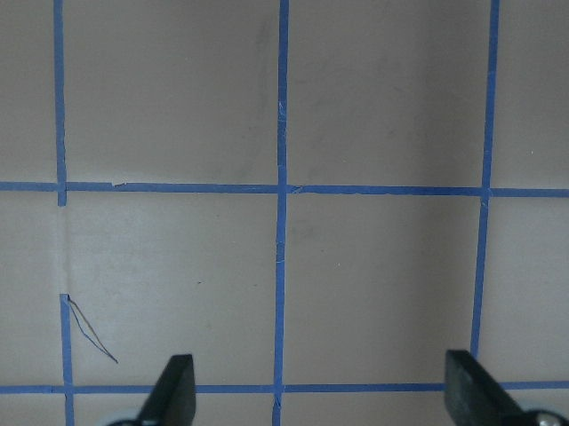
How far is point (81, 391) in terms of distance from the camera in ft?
1.592

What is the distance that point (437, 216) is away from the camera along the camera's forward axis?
1.592ft

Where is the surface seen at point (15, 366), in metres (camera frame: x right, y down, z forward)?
(-0.316, 0.180, 0.479)

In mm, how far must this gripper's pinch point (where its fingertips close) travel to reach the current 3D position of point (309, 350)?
351

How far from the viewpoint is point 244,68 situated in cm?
45.7

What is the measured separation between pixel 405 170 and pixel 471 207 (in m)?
0.091

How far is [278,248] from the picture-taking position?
18.90 inches

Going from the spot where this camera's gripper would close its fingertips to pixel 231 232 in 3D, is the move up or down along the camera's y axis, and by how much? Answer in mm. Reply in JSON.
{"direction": "up", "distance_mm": 36}

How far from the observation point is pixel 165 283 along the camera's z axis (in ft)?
1.567

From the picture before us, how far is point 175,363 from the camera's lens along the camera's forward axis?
139 mm

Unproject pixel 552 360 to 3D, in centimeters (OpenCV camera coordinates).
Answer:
(33.1, 18.4, 51.1)

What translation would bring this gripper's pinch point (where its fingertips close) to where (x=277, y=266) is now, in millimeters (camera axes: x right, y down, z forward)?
(-22, 5, 322)

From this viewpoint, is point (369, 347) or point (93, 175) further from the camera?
point (369, 347)

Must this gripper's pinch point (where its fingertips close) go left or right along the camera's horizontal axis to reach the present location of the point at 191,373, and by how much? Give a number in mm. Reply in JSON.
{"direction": "left", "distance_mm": 44}

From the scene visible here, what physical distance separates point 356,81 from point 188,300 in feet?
1.037

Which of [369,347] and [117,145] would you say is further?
[369,347]

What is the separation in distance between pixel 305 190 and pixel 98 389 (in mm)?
338

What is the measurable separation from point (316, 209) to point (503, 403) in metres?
0.372

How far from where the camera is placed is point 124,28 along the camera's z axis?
446 mm

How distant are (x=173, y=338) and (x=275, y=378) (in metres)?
0.130

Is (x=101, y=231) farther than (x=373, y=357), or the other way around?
(x=373, y=357)

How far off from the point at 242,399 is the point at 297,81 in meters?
0.380

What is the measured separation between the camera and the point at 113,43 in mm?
447

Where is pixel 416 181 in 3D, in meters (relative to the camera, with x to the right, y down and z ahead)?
(0.151, -0.037, 0.480)

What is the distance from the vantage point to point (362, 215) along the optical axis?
48.1 centimetres
